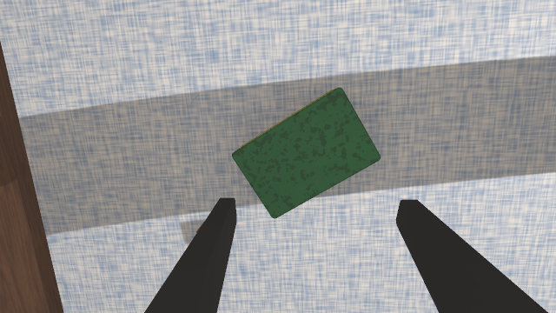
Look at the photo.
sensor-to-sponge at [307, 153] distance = 0.18 metres
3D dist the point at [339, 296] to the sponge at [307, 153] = 0.15 metres
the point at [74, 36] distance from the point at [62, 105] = 0.06 metres
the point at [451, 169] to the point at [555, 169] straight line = 0.08 metres
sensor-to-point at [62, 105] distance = 0.22 metres
